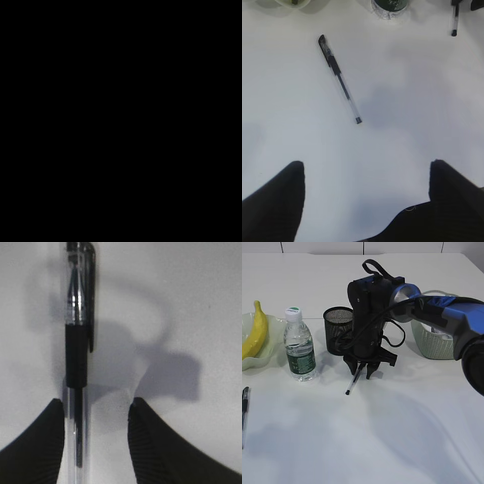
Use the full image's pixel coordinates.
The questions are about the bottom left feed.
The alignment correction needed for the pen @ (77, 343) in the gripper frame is 8 millimeters left and 31 millimeters up.
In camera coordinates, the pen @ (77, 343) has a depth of 112 millimeters.
